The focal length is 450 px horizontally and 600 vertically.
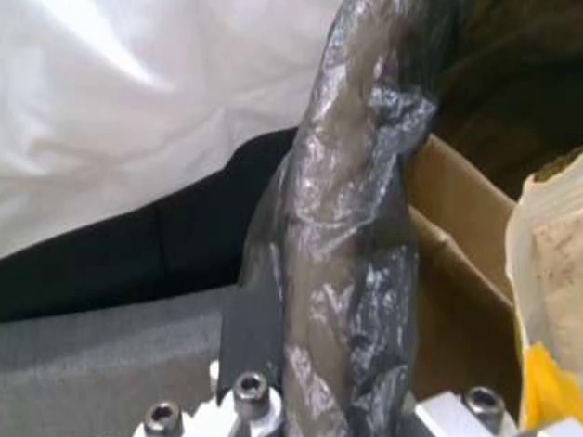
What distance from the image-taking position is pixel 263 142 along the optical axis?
0.329 meters

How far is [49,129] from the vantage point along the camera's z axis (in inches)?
8.40

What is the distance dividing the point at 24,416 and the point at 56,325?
2.31 inches

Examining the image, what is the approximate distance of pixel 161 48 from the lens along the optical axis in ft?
0.707

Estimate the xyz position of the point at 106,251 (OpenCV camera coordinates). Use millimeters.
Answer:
(-135, 18, 322)

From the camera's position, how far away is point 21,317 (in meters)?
0.317

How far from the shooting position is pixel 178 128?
24.3cm

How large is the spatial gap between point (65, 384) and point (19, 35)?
7.86 inches

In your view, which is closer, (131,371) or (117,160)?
(117,160)

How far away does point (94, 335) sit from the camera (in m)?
0.323

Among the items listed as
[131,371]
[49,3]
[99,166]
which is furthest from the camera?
[131,371]

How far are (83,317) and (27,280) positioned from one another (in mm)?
44

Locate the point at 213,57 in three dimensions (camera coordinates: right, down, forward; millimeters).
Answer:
(-39, -60, 230)

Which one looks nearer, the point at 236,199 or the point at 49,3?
the point at 49,3

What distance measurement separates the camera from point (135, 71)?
215mm

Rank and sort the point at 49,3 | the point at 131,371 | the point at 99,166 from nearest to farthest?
the point at 49,3 → the point at 99,166 → the point at 131,371

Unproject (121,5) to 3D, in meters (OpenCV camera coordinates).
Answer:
(-0.076, -0.071, 0.202)

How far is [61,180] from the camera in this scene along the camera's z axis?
231 mm

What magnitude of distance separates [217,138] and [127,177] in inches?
2.10

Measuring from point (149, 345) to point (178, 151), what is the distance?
13.0 cm

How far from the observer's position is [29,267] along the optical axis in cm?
30.3

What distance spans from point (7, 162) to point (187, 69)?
3.73 inches

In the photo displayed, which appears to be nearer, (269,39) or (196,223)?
(269,39)
